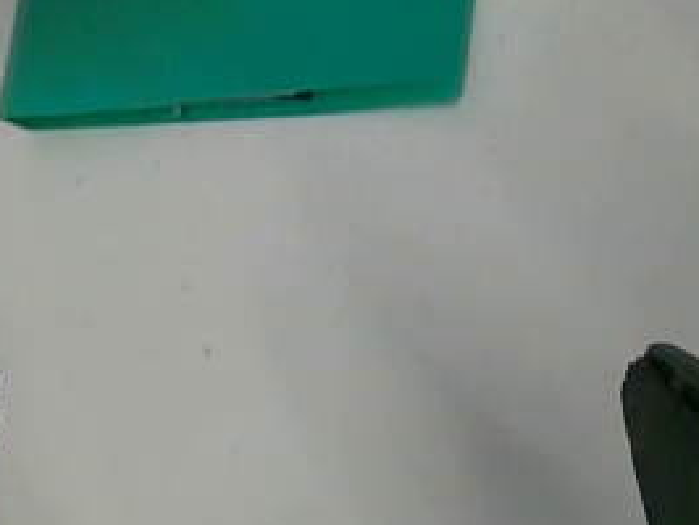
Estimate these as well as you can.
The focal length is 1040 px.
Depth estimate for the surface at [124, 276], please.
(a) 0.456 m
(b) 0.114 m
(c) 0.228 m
a
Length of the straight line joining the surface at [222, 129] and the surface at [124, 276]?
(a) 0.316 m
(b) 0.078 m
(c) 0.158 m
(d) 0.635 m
b
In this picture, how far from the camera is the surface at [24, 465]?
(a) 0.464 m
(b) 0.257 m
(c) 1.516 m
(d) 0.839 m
a
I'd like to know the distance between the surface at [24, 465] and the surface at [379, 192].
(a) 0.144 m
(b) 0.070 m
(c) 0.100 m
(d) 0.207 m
d
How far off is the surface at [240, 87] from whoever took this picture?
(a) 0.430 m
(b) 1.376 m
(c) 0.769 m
a
